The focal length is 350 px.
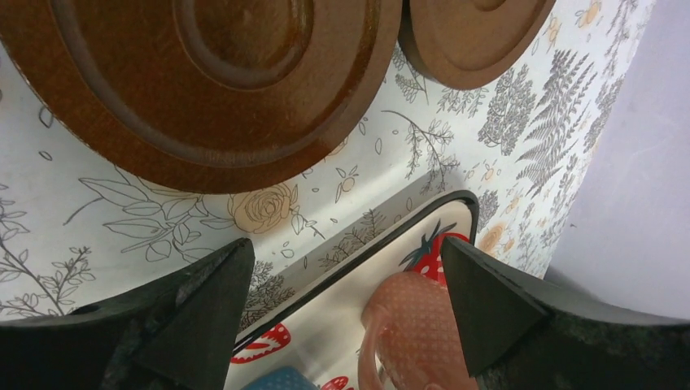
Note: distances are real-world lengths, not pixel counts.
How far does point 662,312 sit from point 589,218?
0.148 meters

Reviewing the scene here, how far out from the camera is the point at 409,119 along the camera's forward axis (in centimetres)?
17.3

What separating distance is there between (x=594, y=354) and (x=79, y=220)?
0.132m

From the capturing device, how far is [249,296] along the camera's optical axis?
169 mm

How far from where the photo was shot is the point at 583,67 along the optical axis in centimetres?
26.2

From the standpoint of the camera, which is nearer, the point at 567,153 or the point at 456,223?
the point at 456,223

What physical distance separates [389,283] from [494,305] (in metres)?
0.139

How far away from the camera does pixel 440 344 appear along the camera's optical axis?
189 mm

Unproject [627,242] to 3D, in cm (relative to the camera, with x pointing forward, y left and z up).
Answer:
(43.6, -35.0, -5.4)

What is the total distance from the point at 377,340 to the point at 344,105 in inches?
5.52

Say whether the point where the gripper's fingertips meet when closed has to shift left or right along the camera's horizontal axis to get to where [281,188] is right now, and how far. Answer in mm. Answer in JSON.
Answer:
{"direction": "left", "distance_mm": 27}

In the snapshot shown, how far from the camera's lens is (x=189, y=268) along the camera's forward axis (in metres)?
0.104

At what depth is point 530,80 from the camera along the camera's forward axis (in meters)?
0.225

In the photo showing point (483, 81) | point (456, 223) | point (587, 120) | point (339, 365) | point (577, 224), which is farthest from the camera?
point (577, 224)

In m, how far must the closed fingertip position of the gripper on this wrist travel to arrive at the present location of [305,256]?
0.037

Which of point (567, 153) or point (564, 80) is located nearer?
point (564, 80)

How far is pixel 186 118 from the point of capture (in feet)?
0.329

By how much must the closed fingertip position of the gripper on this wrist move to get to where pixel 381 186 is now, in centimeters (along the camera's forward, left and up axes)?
(3.7, -1.8, 2.5)

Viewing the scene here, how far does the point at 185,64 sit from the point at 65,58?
1.02 inches

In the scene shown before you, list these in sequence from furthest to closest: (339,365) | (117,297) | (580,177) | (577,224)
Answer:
(577,224)
(580,177)
(339,365)
(117,297)

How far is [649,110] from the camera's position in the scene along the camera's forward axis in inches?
13.46

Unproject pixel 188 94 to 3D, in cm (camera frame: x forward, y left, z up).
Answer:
(9.8, 4.5, 2.9)

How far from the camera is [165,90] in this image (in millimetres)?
94

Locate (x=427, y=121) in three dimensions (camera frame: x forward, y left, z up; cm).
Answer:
(18.3, -4.1, 4.0)

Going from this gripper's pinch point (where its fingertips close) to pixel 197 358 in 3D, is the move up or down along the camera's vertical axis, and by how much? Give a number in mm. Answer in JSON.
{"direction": "down", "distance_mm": 25}

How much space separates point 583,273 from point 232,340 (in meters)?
0.562

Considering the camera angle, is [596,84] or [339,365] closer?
[339,365]
